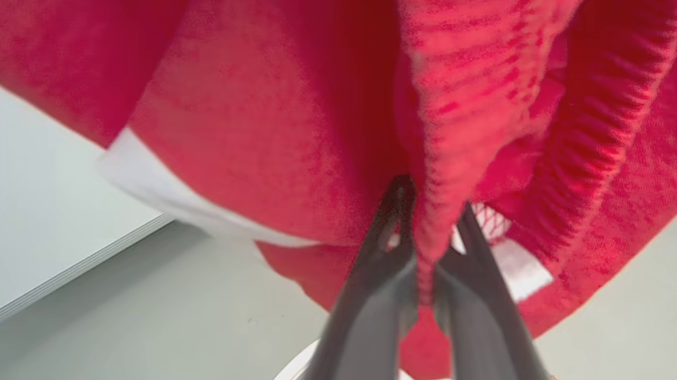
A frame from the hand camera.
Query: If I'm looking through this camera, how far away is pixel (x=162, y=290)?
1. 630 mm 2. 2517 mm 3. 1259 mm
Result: 1
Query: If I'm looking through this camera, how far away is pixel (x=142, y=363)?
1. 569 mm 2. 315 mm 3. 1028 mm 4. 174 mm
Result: 1
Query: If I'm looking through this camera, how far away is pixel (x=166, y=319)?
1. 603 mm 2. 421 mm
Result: 1
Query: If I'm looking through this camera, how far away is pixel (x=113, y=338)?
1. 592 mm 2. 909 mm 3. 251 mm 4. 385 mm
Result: 1
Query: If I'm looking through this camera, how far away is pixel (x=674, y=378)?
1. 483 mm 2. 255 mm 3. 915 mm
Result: 1
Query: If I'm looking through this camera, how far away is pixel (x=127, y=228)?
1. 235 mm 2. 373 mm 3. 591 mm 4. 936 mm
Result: 3
